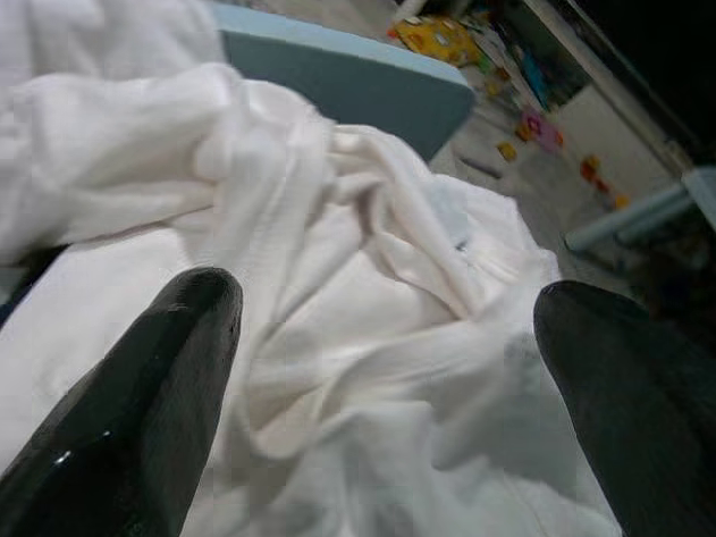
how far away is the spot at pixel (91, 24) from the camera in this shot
21.8 cm
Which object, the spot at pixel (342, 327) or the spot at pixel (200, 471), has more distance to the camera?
the spot at pixel (342, 327)
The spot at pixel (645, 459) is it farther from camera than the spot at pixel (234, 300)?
no
